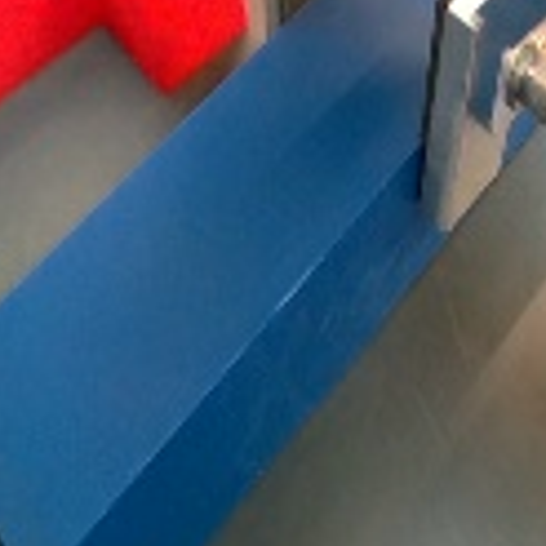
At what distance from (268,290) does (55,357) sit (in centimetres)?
4.0

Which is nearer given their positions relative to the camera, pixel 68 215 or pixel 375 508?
pixel 375 508

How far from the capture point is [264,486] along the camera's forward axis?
14.4 cm

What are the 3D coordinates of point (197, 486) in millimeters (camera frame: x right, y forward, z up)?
(-14, 136, -31)

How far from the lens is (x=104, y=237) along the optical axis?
5.59 inches

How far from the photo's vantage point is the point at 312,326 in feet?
0.465

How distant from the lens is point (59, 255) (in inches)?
5.57

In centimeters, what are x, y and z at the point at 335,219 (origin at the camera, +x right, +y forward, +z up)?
(1.2, 13.5, 0.8)

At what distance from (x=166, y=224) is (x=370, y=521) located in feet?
0.197

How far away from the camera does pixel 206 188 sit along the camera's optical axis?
0.468 feet

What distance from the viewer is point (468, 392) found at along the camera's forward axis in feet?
0.480

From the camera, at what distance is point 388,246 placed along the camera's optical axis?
0.490 feet

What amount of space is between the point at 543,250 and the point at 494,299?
0.016 meters

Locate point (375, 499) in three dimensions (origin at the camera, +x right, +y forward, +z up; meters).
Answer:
(0.021, 0.140, -0.034)

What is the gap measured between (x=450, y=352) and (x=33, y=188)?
111 mm

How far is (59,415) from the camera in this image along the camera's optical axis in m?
0.126

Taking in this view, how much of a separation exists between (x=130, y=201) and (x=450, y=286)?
72mm

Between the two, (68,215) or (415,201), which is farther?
(68,215)

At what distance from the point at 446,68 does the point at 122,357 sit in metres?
0.071

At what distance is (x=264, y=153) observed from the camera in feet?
0.471

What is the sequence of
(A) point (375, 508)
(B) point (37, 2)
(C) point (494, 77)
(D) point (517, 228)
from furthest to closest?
1. (B) point (37, 2)
2. (D) point (517, 228)
3. (A) point (375, 508)
4. (C) point (494, 77)

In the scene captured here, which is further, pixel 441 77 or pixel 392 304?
pixel 392 304

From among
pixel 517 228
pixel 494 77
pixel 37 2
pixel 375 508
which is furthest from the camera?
pixel 37 2
